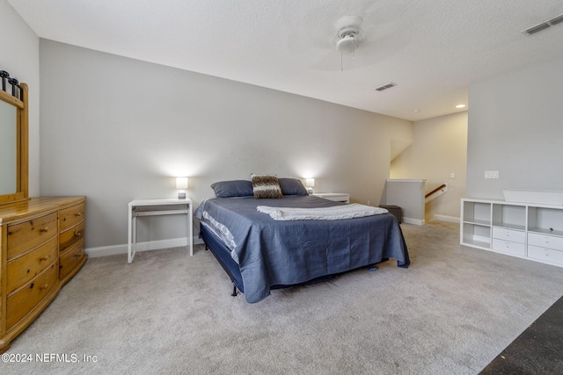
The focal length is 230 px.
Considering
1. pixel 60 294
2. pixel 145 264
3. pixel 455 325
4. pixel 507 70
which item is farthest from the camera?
pixel 507 70

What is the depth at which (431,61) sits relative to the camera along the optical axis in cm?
286

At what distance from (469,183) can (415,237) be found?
118 cm

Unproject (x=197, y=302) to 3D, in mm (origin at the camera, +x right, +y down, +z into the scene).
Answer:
(-660, 905, 1780)

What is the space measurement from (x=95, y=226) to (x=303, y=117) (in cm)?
353

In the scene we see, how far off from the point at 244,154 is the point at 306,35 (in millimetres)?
1866

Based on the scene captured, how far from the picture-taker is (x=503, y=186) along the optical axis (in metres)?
3.23

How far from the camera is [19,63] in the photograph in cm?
216

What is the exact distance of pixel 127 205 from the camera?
9.57 feet

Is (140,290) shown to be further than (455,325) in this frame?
Yes

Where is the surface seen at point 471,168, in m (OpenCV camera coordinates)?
(2.99, -0.31, 3.57)

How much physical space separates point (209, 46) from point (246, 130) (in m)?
1.29

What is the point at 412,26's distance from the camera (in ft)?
7.25

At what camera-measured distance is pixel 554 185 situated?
281 cm

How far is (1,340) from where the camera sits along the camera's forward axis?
124 centimetres

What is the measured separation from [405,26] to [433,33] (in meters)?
0.35

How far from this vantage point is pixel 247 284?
63.2 inches

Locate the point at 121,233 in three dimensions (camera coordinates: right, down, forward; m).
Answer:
(-2.04, 0.58, 2.90)

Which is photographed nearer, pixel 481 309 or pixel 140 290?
pixel 481 309

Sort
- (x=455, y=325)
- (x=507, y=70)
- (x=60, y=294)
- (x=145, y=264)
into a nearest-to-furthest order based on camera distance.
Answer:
(x=455, y=325) < (x=60, y=294) < (x=145, y=264) < (x=507, y=70)

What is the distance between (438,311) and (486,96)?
11.2 ft

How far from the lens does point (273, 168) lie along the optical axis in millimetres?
3926

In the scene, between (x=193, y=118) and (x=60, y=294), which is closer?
(x=60, y=294)
